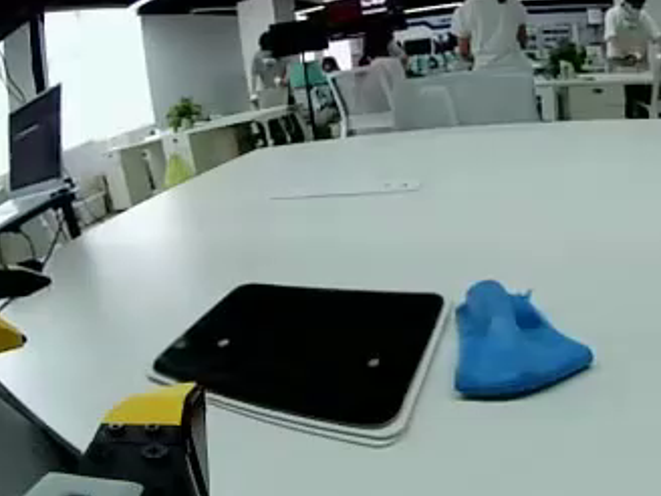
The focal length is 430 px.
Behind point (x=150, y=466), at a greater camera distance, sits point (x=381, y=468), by 136 millimetres.
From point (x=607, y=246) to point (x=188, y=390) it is 406 millimetres.
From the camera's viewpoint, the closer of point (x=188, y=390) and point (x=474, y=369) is point (x=188, y=390).
